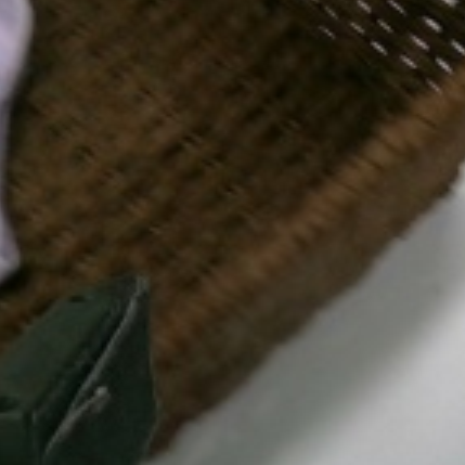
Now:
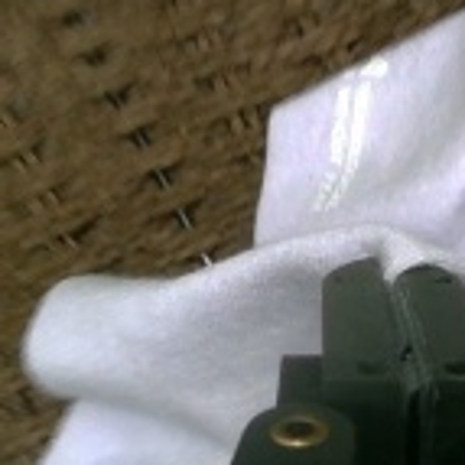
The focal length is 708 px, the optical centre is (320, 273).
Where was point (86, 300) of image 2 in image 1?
out of view
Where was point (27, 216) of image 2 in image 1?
out of view
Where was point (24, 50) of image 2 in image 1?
out of view
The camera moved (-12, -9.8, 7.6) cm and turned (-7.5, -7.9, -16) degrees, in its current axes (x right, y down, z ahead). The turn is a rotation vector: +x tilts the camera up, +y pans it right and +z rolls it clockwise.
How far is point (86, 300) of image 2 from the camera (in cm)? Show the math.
Match in image 1: out of view, so can't triangulate
Depth ≈ 14.1 cm
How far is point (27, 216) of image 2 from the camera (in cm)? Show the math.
Match in image 1: out of view, so can't triangulate
Depth ≈ 16.3 cm
